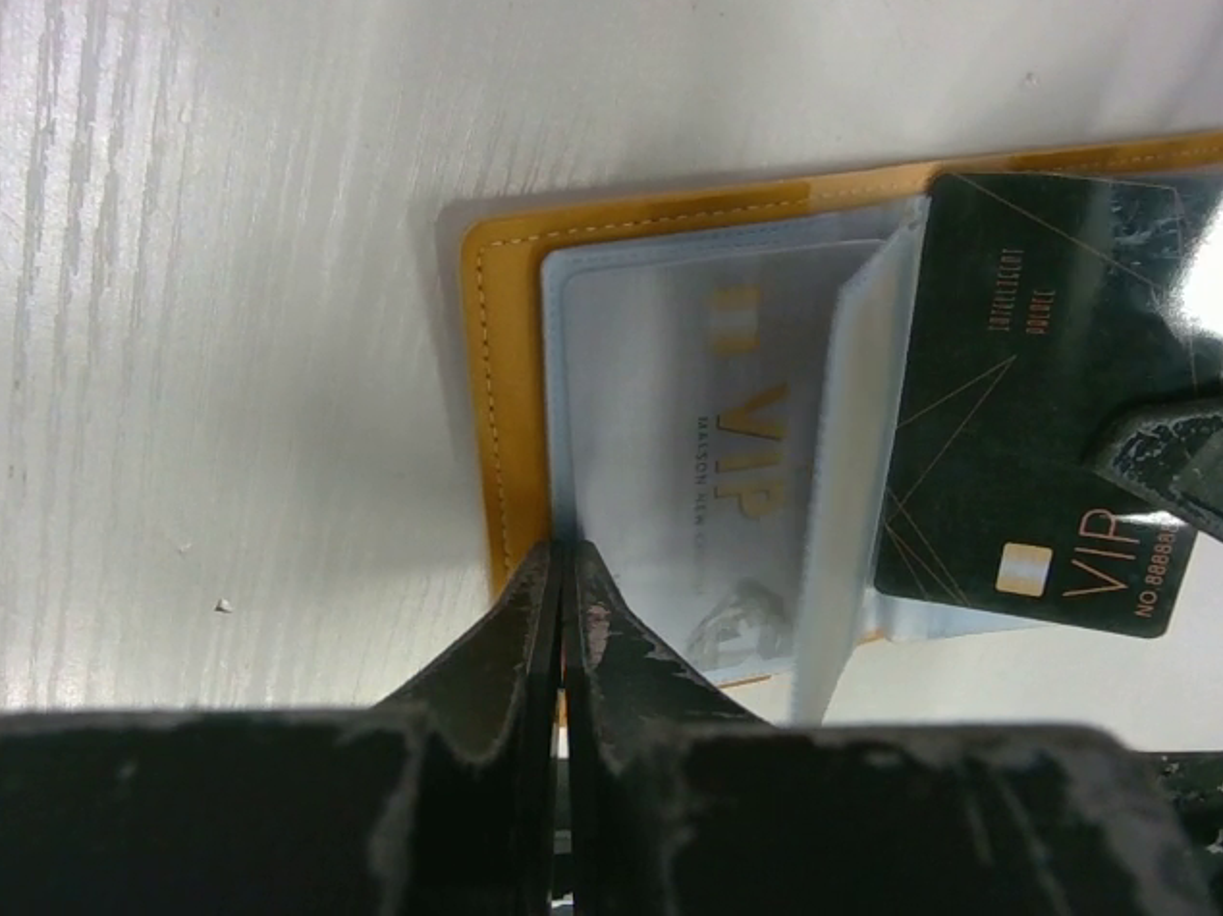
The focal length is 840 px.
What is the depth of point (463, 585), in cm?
15.2
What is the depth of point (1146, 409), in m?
0.14
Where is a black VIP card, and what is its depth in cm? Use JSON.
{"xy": [1096, 280], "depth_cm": 14.1}
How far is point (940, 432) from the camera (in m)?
0.16
